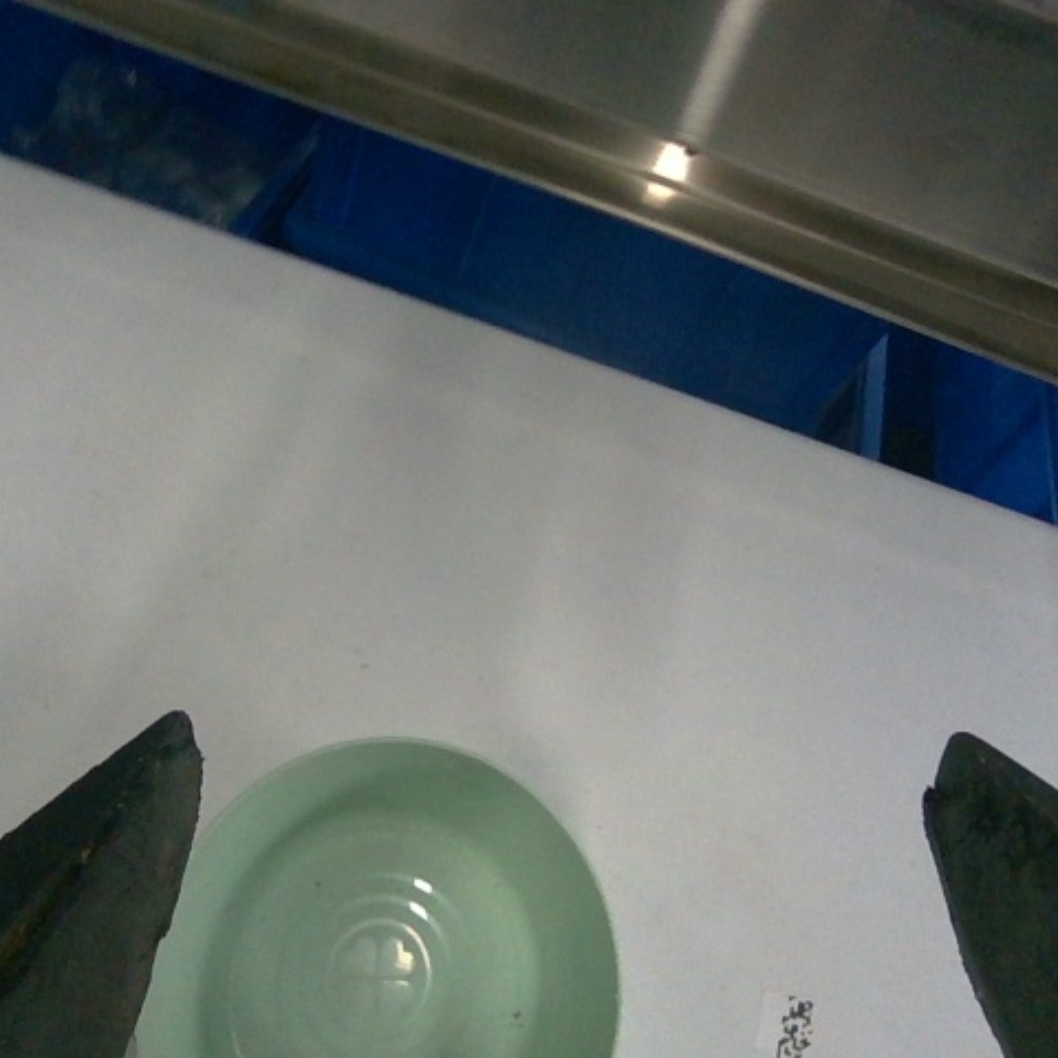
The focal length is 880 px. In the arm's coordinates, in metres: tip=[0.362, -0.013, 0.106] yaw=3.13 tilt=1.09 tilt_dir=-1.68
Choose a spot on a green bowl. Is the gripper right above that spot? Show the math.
Green bowl: pixel (386, 902)
Spot straight below the gripper: (399, 949)
Offset right in the picture: about -0.005 m
Offset up in the picture: about 0.012 m
Picture right, in the arm's axes = (cos(yaw), sin(yaw)) = (cos(3.13), sin(3.13)) = (-1.000, 0.012)
Picture up, in the arm's axes = (-sin(yaw), cos(yaw)) = (-0.012, -1.000)
Move = offset right * picture right + offset up * picture up = -0.005 * (-1.000, 0.012) + 0.012 * (-0.012, -1.000) = (0.005, -0.012) m
Target = tip + move = (0.362, -0.013) + (0.005, -0.012) = (0.367, -0.025) m
Distance to move = sqrt(0.005^2 + (-0.012)^2) = 0.013 m
Lined up (within 0.02 m)? 0.013 < 0.02, so yes
